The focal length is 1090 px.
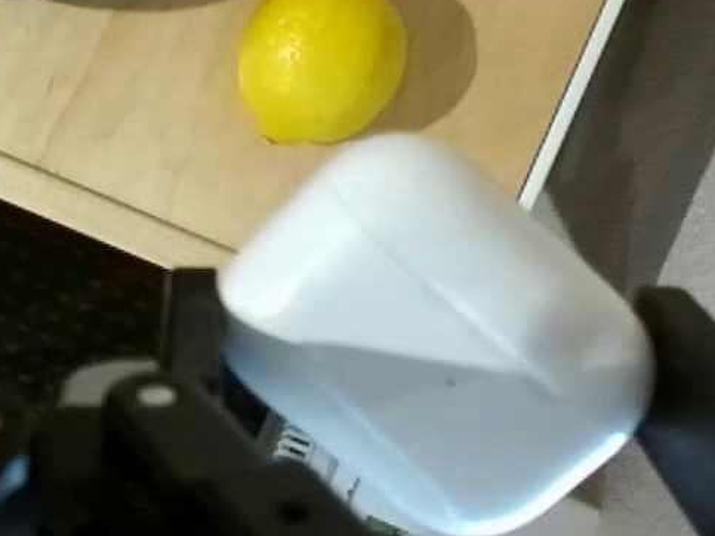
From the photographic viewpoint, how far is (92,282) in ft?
3.883

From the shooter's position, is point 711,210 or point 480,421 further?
point 711,210

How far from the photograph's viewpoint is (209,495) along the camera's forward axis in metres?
0.096

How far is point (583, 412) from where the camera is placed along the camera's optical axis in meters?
0.154

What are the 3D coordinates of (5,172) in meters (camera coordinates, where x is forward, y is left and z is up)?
(0.477, 0.160, 0.043)

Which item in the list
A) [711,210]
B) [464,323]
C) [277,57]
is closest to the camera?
[464,323]

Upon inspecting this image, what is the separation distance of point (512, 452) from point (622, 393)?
0.057 ft

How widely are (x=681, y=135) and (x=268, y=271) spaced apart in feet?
1.966

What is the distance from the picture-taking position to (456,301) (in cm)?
15.2

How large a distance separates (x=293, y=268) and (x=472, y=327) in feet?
0.085

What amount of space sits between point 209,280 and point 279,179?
1.114 ft

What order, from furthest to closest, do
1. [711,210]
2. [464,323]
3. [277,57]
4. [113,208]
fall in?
[711,210], [113,208], [277,57], [464,323]

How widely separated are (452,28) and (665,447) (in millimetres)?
356

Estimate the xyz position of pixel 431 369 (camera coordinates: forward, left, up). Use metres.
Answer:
(0.152, -0.010, -0.014)

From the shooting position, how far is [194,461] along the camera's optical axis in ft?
0.349

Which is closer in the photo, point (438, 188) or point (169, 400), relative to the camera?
point (169, 400)

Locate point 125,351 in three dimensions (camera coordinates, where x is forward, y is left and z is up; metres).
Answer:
(1.197, 0.260, -0.093)

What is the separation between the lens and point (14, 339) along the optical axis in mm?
1182

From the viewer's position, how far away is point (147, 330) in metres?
1.197

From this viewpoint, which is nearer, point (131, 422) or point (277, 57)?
point (131, 422)

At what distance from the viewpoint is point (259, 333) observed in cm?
15.3

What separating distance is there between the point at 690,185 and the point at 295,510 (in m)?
0.633

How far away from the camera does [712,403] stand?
147 millimetres
